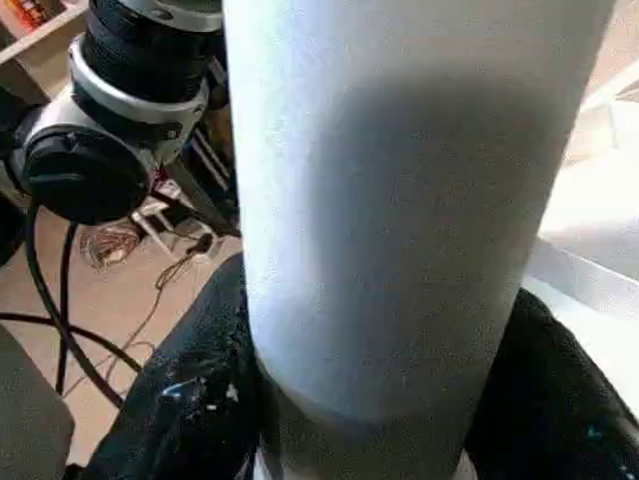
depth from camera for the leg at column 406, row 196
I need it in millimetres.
53 mm

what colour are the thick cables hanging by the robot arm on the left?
Black.

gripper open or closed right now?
The fingers are spread apart, one on each side of a wide cylinder.

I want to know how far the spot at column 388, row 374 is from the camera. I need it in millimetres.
65 mm

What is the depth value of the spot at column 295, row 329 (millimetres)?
65 mm

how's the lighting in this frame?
It's uneven, with a blown-out bright area on the right and a dark shadow across the middle.

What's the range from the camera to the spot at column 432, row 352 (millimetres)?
64 mm

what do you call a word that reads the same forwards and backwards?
It's called a palindrome, like "level".

